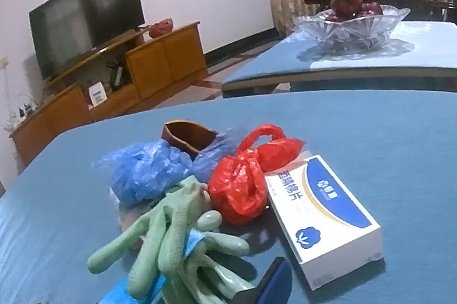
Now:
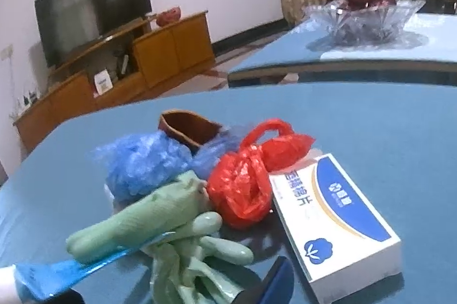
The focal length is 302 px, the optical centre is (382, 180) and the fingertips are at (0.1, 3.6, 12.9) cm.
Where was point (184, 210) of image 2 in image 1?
[189, 213]
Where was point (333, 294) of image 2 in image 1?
[322, 277]
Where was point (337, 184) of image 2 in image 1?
[324, 181]
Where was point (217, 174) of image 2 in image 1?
[217, 176]
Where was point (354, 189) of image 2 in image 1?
[340, 185]
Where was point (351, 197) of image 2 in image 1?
[337, 191]
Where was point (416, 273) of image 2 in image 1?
[398, 258]
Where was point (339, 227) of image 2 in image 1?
[326, 217]
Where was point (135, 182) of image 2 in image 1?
[141, 189]
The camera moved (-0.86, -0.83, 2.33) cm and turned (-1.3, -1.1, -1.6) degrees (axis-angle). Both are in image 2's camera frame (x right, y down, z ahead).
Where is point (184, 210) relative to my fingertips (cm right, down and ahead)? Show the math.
Match in image 1: (189, 213)
Lens distortion: too large to triangulate
Depth by eye ≈ 16.8 cm
Right of the camera ≈ -13.1 cm
Down from the camera ≈ 2.0 cm
Offset = (right, down, depth) − fingertips = (-13.1, 2.0, 16.8) − (0.1, 3.6, 12.9) = (-13.2, -1.6, 3.9) cm
Between the fingers? no
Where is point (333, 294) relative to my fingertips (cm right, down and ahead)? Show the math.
Match in image 1: (322, 277)
Lens distortion: too large to triangulate
Depth by eye ≈ 16.0 cm
Right of the camera ≈ -2.7 cm
Down from the camera ≈ 6.4 cm
Offset = (right, down, depth) − fingertips = (-2.7, 6.4, 16.0) − (0.1, 3.6, 12.9) = (-2.8, 2.8, 3.1) cm
Between the fingers? no
